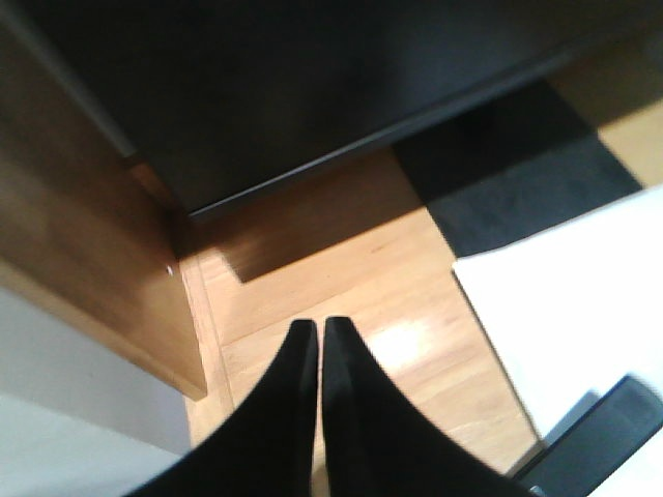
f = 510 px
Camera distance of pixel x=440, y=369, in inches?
Roughly 15.9 inches
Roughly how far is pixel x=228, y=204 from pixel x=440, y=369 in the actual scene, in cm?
Roughly 20.9 centimeters
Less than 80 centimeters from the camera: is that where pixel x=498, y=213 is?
Yep
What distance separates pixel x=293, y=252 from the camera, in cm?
Roughly 49.3 centimeters
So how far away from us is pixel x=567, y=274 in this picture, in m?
Roughly 0.414 meters
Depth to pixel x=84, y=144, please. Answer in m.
Roughly 0.426 meters
